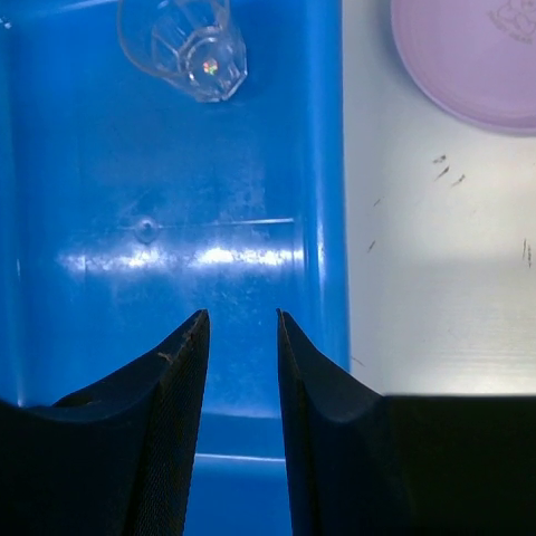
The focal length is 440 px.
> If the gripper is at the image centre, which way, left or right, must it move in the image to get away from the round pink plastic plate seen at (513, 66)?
left
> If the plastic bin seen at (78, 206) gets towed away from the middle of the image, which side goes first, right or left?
left
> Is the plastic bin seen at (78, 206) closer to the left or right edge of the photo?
left
